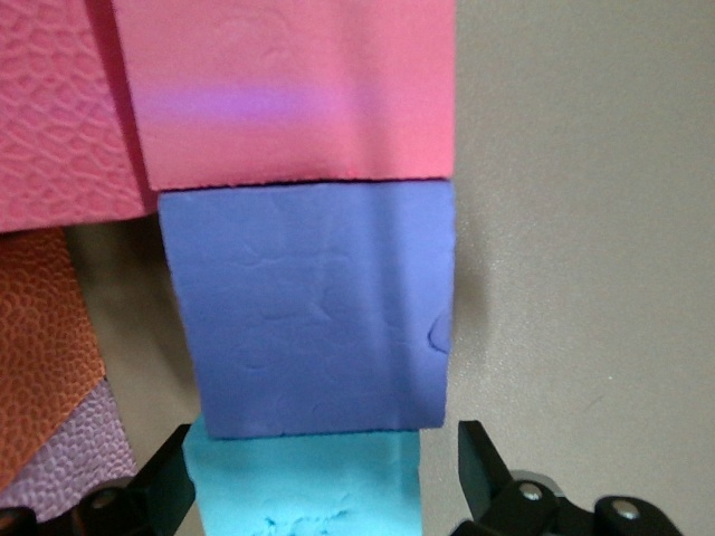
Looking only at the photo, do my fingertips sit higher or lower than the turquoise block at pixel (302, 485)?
higher
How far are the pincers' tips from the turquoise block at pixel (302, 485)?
5.6 centimeters
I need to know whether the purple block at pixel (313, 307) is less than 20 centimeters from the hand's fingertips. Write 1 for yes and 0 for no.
1
